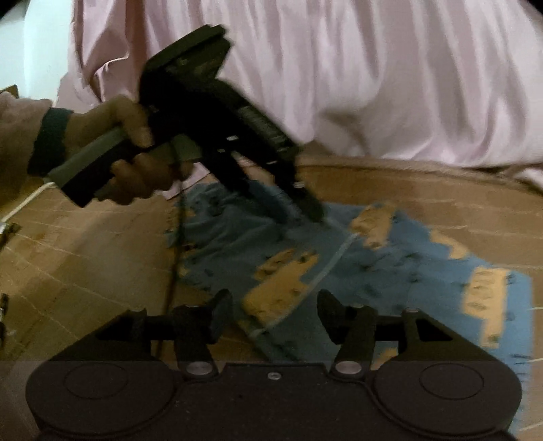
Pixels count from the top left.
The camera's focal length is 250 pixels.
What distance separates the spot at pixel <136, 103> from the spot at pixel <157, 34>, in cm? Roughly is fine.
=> About 41 cm
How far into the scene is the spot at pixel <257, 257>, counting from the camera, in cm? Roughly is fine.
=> About 25 cm
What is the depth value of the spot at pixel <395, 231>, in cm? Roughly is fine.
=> About 25 cm
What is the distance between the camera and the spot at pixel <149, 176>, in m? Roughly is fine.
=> About 0.17 m
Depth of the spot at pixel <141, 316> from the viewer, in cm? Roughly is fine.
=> About 8 cm
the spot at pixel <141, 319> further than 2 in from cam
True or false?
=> True
